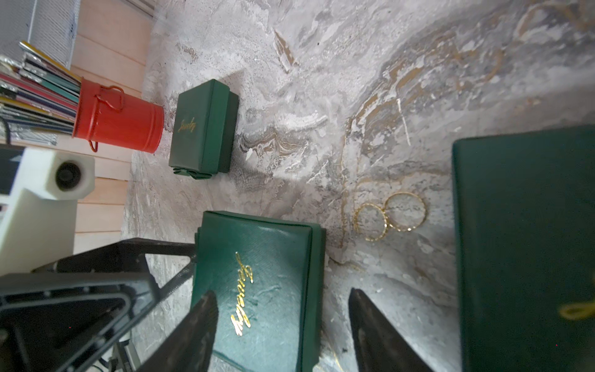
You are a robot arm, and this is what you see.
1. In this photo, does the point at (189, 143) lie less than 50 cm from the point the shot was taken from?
Yes.
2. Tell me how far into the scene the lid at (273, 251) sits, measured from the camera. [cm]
12.2
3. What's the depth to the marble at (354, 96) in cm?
14.1
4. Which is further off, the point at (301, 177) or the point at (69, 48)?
point at (69, 48)
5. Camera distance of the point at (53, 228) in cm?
14.1
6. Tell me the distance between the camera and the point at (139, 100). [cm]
37.5
